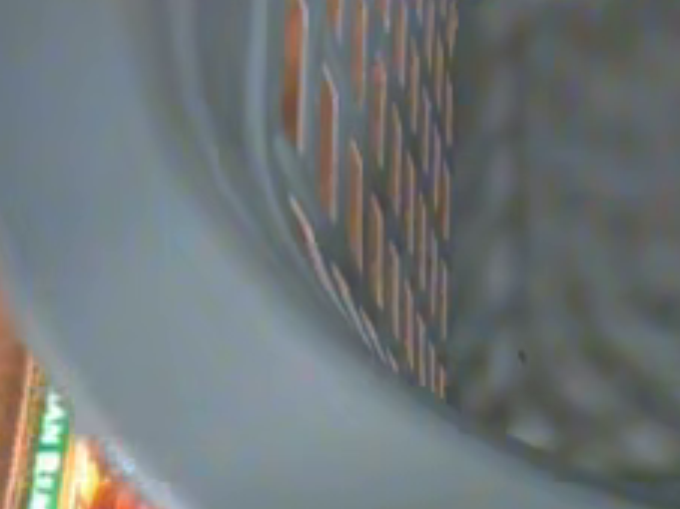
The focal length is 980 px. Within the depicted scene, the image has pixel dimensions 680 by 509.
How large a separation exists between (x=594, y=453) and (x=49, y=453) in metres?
0.18

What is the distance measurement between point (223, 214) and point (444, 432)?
0.03m

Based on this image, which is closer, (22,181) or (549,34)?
(22,181)

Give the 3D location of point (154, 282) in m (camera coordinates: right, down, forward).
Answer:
(-0.014, 0.002, 0.074)

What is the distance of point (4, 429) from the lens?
0.37 metres

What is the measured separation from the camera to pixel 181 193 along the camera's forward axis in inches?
3.04

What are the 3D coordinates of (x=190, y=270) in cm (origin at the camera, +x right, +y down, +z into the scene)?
(-1.1, 0.1, 7.4)

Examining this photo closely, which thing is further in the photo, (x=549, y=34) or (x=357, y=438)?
(x=549, y=34)

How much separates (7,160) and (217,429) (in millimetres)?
29

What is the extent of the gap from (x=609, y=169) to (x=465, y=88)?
60 mm

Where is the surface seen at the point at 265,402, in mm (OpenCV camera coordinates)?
(-5, 11, 70)

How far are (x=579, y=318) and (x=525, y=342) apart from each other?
20mm

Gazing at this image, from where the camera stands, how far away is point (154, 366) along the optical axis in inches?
2.83

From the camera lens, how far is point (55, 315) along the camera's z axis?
74mm

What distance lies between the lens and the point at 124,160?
79 millimetres

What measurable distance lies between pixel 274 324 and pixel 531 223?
0.28m

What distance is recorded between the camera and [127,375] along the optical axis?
0.07m

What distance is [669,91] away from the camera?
1.175 ft

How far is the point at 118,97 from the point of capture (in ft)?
0.27

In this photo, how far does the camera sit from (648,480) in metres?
0.30
